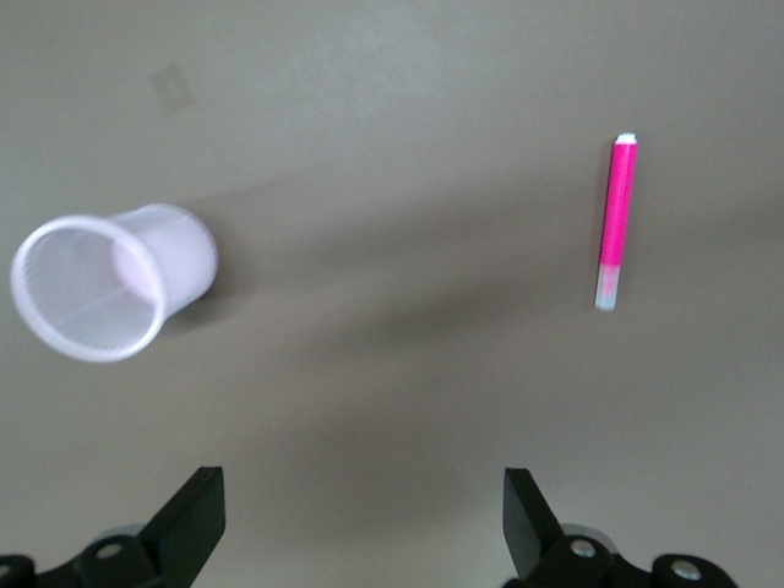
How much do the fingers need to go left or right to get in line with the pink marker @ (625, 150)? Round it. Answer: Right by 18 centimetres
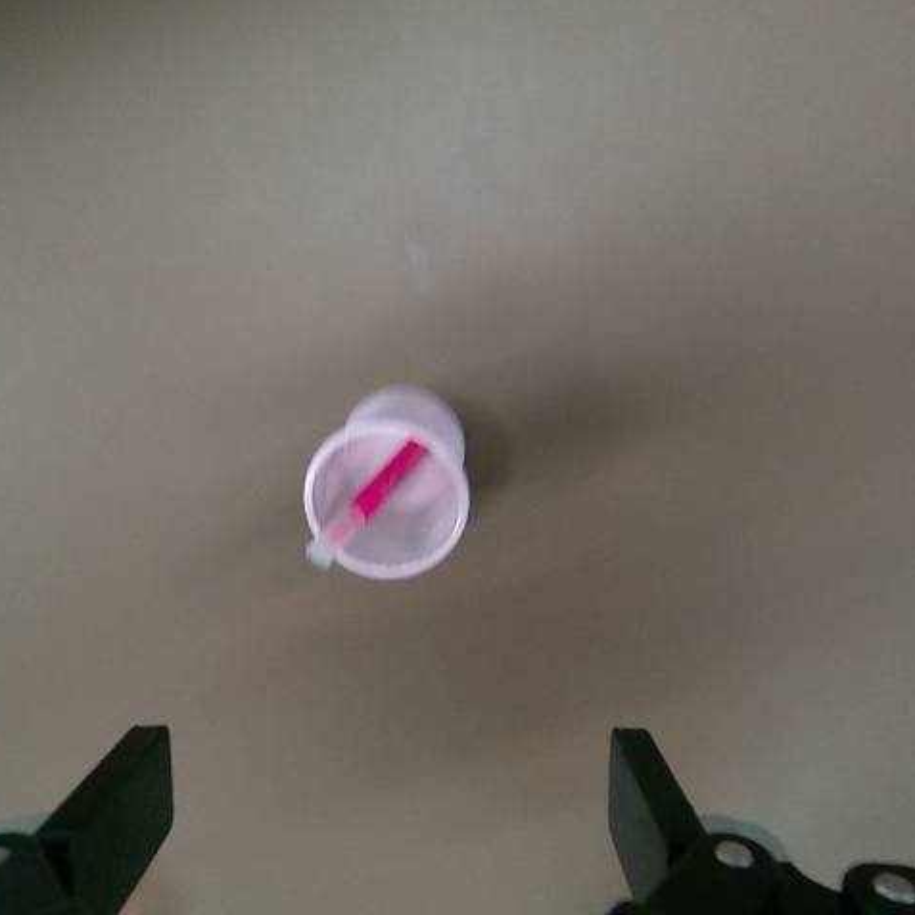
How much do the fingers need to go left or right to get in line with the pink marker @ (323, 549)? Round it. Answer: Left by 5 centimetres
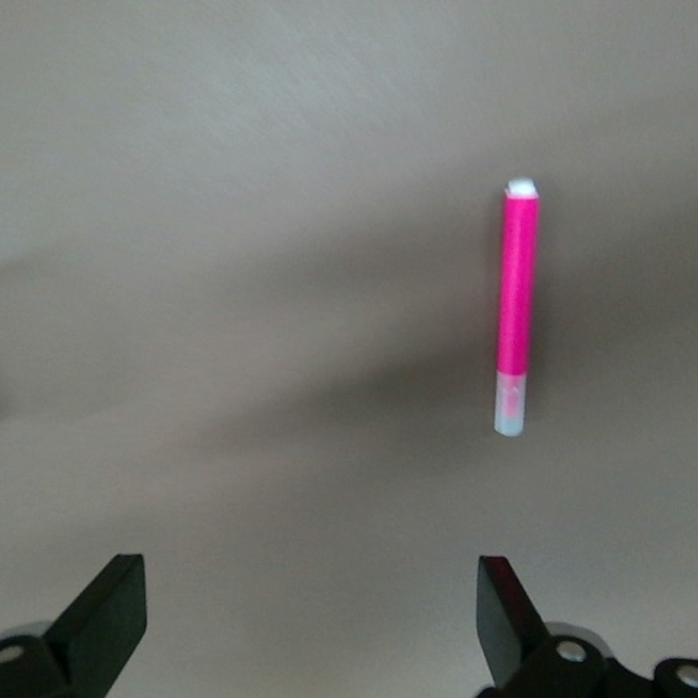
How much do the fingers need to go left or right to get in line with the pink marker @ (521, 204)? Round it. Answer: Right by 9 centimetres
